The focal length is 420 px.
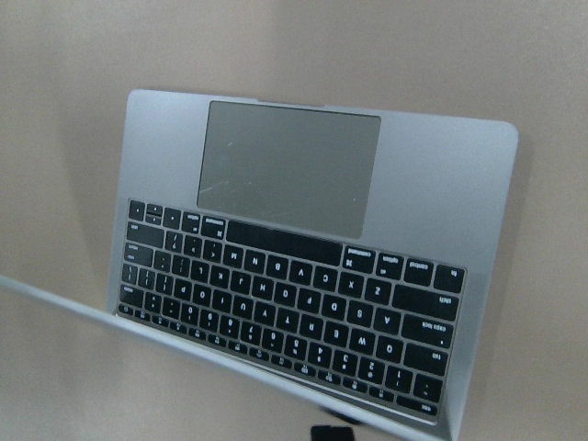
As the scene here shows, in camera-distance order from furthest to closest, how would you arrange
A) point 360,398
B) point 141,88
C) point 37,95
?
1. point 37,95
2. point 141,88
3. point 360,398

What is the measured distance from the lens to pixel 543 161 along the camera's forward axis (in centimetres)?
25.8

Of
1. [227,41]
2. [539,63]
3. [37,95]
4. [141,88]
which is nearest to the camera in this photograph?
[539,63]

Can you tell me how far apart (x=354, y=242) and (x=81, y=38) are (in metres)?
0.32

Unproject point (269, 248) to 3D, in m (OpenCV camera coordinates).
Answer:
(-0.019, 0.022, 0.319)

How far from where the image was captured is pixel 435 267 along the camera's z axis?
0.908 feet

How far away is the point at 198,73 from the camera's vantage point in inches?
13.62

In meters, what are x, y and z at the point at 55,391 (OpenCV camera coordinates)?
(-0.240, 0.173, 0.423)

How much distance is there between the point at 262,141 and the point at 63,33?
0.782 ft

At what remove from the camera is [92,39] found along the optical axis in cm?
38.6

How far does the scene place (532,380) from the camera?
0.27 meters

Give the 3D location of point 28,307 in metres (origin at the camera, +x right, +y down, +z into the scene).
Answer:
(-0.273, 0.090, 0.433)

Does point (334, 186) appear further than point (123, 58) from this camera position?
No

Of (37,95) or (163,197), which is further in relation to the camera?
(37,95)

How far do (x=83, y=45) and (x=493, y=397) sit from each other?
1.445 ft

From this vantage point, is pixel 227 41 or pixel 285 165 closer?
pixel 285 165

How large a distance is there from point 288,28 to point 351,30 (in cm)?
4.8

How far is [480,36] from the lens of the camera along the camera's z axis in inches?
10.55

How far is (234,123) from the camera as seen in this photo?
12.90 inches

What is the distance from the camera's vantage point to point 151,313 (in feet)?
1.19

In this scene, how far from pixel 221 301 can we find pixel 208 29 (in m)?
0.22

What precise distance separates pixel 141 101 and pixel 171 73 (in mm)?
35

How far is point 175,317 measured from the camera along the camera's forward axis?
0.35 metres
